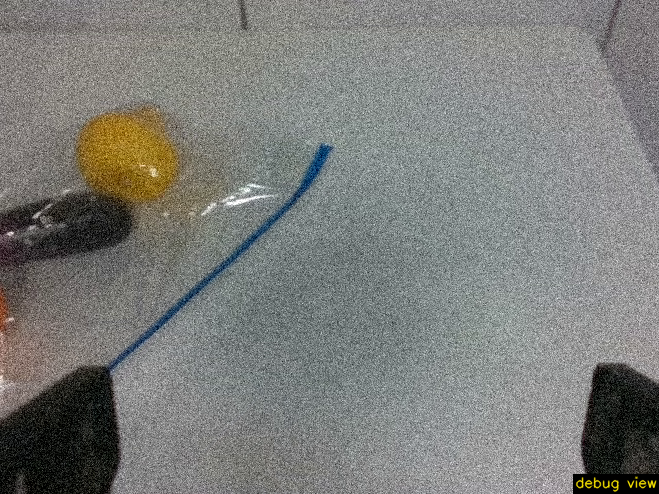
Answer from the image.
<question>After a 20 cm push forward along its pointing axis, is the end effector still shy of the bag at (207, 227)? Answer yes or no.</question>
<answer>Yes.</answer>
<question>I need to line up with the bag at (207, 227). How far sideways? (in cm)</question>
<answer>Left by 10.3 cm.</answer>
